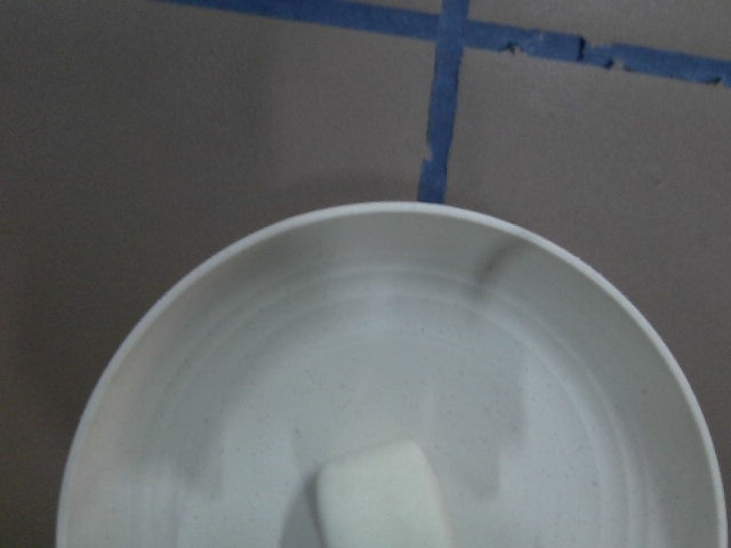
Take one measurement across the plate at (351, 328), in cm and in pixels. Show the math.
True size ≈ 17.8 cm
Opposite edges: (103, 375), (682, 375)
Size in pixels = 682 − 103 = 579 px
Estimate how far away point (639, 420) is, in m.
0.18
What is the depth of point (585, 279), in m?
0.17
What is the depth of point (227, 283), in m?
0.17
